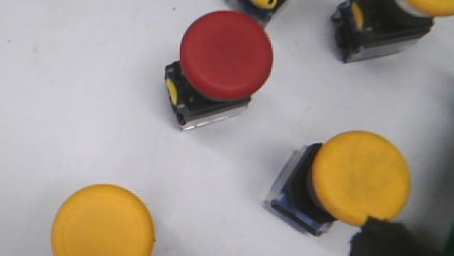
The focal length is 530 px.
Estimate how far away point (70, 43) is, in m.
0.286
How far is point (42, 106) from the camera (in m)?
0.279
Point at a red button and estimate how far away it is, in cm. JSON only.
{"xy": [225, 53], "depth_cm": 21.3}
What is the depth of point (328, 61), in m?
0.296
